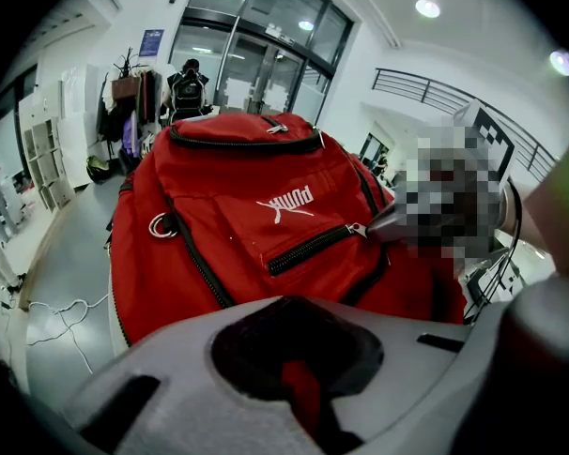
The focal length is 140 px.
Q1. Is it the case that the point at (x=347, y=206) lies farther from the camera than the black pocket zipper at (x=313, y=249)?
A1. Yes

Q2. Find out if the point at (x=166, y=179) is farther than 88 millimetres from the camera
A2. Yes

Q3. Depth reading at the point at (x=309, y=119) in millimeters? Roughly is fine.
A3. 3165 millimetres

Q4. Work out how far the point at (x=316, y=235) is from the camera's viewpoint. In millimeters, please. Roughly is fine.
A4. 146 millimetres

Q5. Order the point at (x=333, y=131) and the point at (x=336, y=106) by distance to the camera: which is closest?
A5. The point at (x=336, y=106)

Q6. Say the depth of the point at (x=171, y=205). In millimeters, please. Roughly is fine.
A6. 113 millimetres

Q7. Tell me the distance between the black pocket zipper at (x=313, y=249) and the point at (x=333, y=131). In millimeters, please. Roughly is fine.
A7. 4469 millimetres

